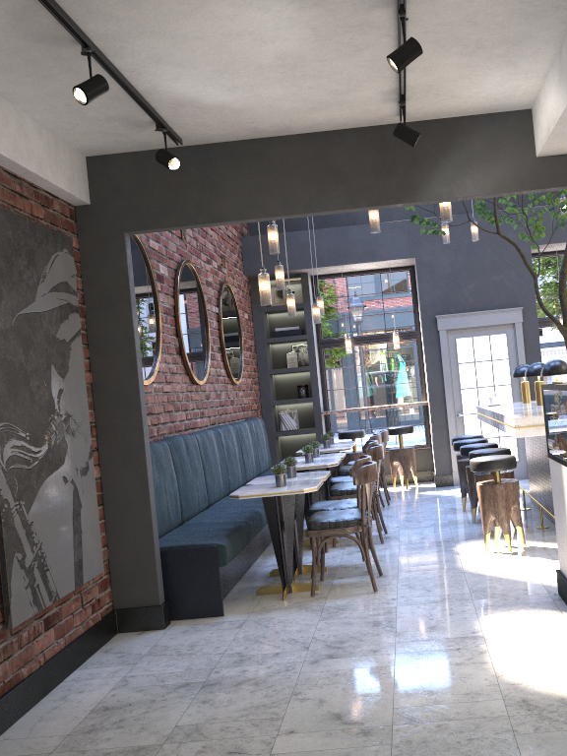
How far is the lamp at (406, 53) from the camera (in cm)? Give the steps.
Opposite edges: (390, 66), (419, 42)
Physical span ≈ 15.9 cm
Apparent span = sqrt((419 - 390)^2 + (66 - 42)^2) = 38 px
Focal length ≈ 870 px
Distance from the camera = focal length * physical span / apparent span = 870 * 15.9 / 38 = 364.0 cm
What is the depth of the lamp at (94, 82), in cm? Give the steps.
Opposite edges: (82, 49), (105, 93)
Physical span ≈ 21.2 cm
Apparent span = sqrt((105 - 82)^2 + (93 - 49)^2) = 50 px
Distance from the camera = focal length * physical span / apparent span = 870 * 21.2 / 50 = 368.9 cm
